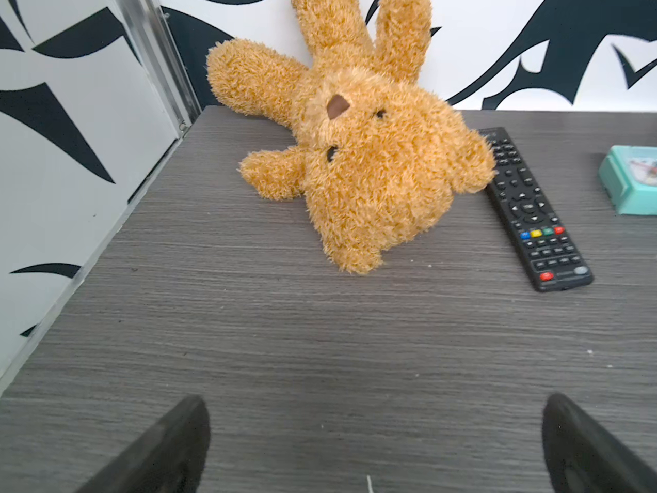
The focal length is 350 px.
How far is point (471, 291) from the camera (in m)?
0.266
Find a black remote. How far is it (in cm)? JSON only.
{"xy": [556, 266], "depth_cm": 26.5}
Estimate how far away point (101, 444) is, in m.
0.207
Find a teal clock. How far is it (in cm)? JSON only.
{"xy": [653, 183], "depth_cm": 29.9}
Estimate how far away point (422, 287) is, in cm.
27.0
